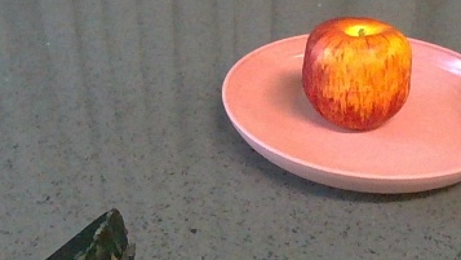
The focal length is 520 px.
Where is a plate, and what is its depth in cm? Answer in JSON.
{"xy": [459, 120], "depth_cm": 34.7}
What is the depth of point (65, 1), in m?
0.586
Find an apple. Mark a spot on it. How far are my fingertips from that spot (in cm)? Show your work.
Where the fingertips would meet: at (332, 217), depth ≈ 10.2 cm
Apple: at (358, 56), depth ≈ 30.5 cm
Forward = object depth − fingertip depth = 30.5 − 10.2 = 20.3 cm
Right of the fingertips ≈ 3.3 cm
Down from the fingertips ≈ -5.2 cm
Straight-line distance = √(forward² + right² + down²) = √(20.3² + 3.3² + (-5.2)²) = 21.2 cm
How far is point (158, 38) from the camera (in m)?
0.494
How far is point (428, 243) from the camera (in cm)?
25.7
